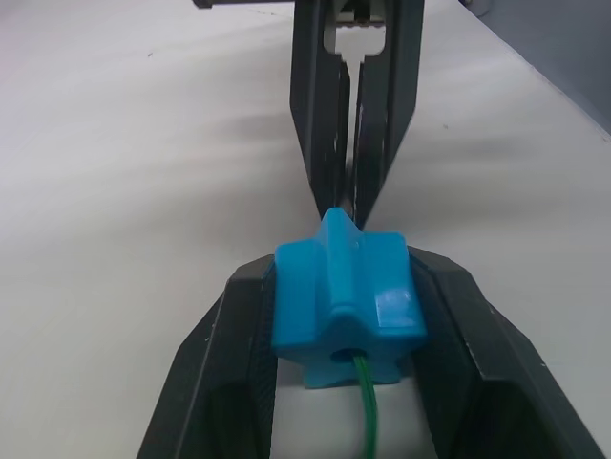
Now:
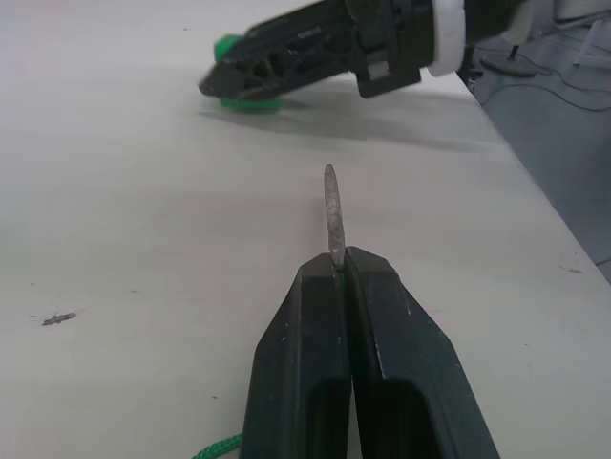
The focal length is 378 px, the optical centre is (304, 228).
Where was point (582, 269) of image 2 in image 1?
out of view
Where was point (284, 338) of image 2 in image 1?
on the gripper
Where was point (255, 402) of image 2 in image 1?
on the gripper
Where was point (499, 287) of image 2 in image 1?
out of view
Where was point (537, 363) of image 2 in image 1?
out of view
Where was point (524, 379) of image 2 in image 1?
out of view
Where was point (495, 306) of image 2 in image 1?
out of view
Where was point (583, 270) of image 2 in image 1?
out of view
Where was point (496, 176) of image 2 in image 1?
[576, 154]
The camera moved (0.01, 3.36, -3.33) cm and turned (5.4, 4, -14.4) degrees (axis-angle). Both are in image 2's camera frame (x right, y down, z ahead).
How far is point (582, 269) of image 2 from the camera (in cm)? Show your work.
Match in image 1: out of view, so can't triangulate
Depth by eye: about 12.9 cm
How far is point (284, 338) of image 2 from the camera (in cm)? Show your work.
Match in image 1: it moves with the camera, so can't triangulate
Depth by eye: about 6.8 cm
